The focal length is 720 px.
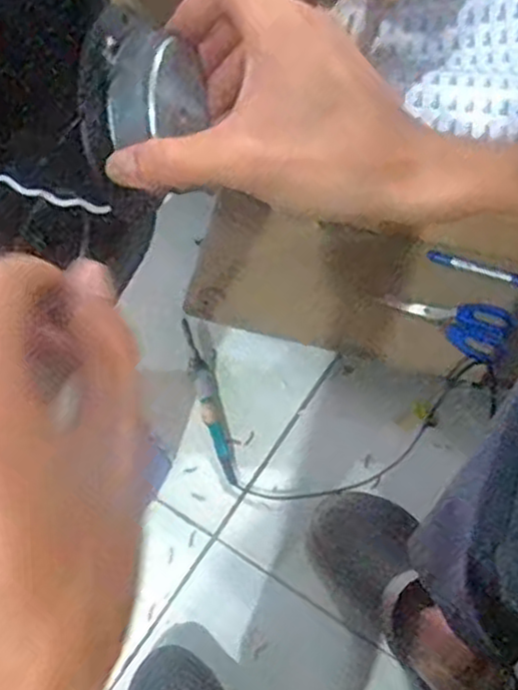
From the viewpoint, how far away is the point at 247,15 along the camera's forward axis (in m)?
0.296

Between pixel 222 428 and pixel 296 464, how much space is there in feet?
0.295

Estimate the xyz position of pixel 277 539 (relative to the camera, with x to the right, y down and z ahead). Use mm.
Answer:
(19, 202, 736)

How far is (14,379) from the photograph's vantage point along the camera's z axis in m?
0.163

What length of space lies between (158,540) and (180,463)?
0.278ft

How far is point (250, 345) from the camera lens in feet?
2.768

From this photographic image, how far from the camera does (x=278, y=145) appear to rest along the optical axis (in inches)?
11.66

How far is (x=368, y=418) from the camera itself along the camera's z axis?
814 mm

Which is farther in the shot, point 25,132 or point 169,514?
point 169,514

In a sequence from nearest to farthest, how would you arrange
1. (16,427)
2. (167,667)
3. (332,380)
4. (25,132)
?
(16,427)
(25,132)
(167,667)
(332,380)

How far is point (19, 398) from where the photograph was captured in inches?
6.39

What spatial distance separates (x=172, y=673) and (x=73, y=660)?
1.768 ft

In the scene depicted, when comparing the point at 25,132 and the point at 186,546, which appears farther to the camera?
the point at 186,546

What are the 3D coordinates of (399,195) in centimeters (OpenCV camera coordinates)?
(5.8, -6.1, 30.3)

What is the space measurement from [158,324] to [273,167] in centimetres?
57.8

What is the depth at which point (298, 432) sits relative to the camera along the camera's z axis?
31.45 inches

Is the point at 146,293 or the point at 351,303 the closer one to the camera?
the point at 351,303

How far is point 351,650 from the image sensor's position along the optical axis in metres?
0.700

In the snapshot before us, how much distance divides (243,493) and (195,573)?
0.319 feet

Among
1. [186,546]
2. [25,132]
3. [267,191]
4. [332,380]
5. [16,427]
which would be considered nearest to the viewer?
[16,427]

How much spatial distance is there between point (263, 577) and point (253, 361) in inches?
9.74

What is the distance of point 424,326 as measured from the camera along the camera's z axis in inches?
30.22

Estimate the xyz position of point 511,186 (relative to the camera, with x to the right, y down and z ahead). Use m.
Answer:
(0.106, -0.066, 0.309)
